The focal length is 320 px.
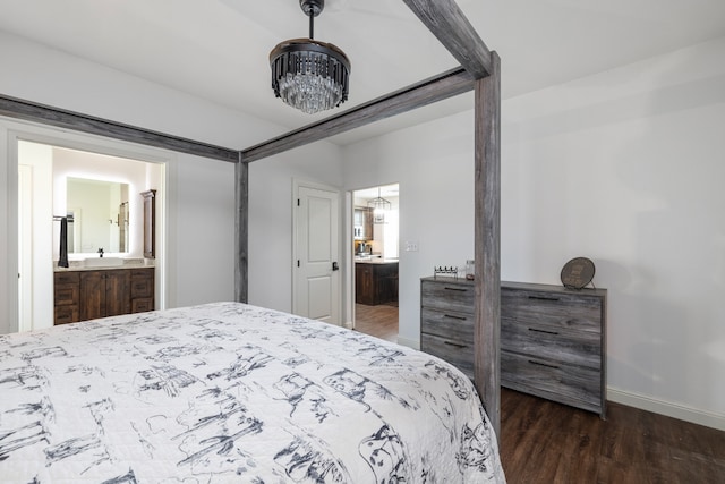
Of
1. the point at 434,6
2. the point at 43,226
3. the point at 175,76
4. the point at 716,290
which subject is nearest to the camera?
the point at 434,6

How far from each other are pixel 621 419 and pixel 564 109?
2.49m

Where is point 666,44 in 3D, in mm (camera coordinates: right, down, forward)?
(2146, -1391, 2230)

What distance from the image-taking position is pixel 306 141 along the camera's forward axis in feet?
7.51

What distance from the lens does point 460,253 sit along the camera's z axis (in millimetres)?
3379

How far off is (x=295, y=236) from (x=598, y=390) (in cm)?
321

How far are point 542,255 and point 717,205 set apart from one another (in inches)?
44.6

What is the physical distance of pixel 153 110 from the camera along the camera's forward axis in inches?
107

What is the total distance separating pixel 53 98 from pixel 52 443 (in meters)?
2.62

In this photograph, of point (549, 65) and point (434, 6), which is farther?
point (549, 65)

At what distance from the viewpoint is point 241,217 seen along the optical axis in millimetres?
2752

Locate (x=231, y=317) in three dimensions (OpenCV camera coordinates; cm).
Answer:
(-79, 46, 191)

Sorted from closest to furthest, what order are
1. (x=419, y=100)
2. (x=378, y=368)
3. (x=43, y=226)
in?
1. (x=378, y=368)
2. (x=419, y=100)
3. (x=43, y=226)

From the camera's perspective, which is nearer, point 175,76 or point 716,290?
point 716,290

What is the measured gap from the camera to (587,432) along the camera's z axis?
2.13 m

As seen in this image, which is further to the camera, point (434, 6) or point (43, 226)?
point (43, 226)

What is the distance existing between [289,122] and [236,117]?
0.59 m

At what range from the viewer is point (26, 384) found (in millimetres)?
1012

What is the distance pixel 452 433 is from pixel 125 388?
1076 millimetres

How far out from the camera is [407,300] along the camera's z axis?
3785 mm

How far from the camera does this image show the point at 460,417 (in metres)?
1.13

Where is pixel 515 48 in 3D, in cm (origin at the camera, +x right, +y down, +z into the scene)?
(110, -139, 227)

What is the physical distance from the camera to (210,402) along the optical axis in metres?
0.92
